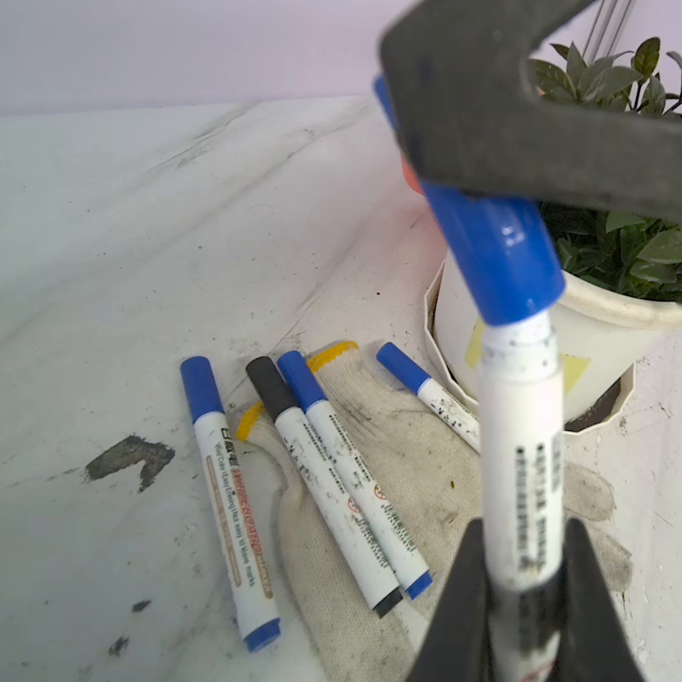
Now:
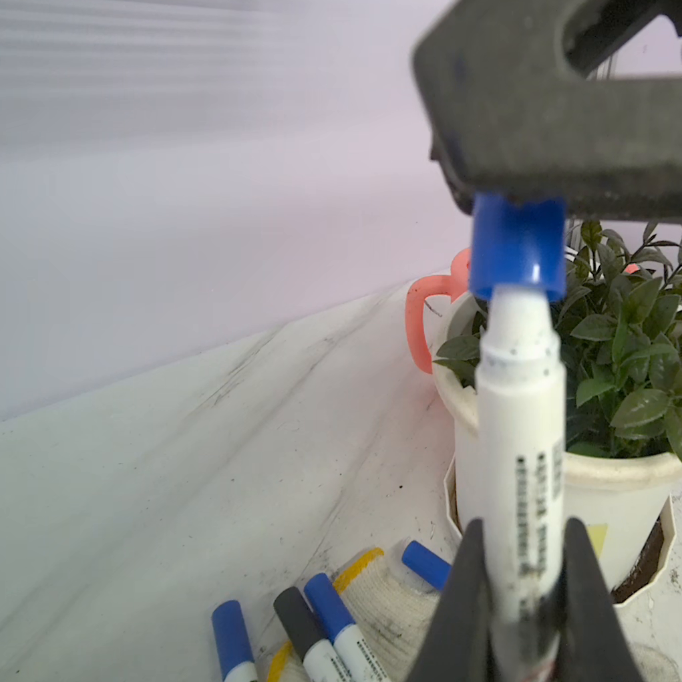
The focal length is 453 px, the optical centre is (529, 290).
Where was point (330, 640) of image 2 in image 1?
[303, 409]
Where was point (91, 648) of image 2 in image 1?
[51, 371]
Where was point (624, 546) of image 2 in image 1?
[595, 384]
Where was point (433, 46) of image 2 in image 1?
moved
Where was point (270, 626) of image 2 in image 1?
[241, 386]
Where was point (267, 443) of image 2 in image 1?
[238, 220]
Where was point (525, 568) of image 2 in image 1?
moved
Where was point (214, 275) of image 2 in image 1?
[181, 15]
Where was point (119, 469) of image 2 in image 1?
[69, 207]
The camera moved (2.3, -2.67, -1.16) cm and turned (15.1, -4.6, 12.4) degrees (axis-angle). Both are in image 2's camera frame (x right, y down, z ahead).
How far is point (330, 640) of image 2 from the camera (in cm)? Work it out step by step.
In image 1: (303, 409)
Lens distortion: small, but non-square pixels can throw off triangulation
Estimated depth ≈ 23.3 cm
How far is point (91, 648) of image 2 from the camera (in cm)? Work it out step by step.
In image 1: (51, 371)
Lens distortion: small, but non-square pixels can throw off triangulation
Estimated depth ≈ 23.2 cm
